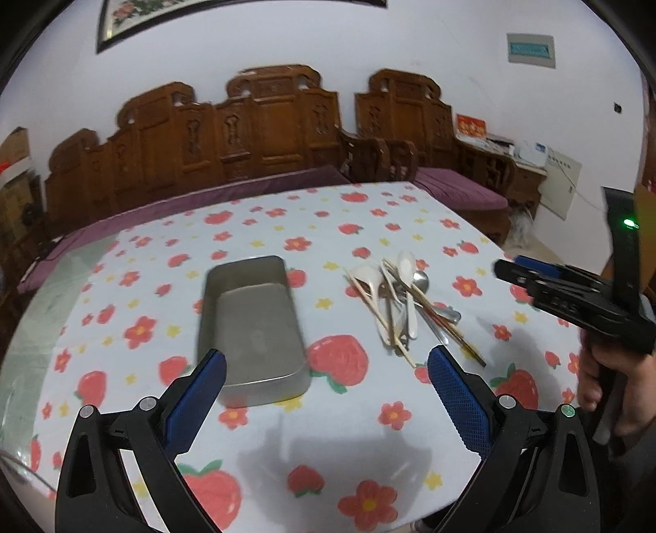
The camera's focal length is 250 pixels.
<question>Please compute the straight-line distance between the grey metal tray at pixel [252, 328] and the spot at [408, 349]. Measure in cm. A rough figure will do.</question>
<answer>21</answer>
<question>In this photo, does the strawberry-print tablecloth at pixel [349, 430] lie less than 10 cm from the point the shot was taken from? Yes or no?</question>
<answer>no</answer>
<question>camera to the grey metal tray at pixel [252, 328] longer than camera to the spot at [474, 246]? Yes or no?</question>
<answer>no</answer>
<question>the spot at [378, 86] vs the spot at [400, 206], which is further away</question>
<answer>spot at [378, 86]</answer>
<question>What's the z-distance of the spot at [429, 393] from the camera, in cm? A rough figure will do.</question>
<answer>26</answer>
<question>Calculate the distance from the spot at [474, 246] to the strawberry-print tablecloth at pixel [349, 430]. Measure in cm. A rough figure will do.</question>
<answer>47</answer>
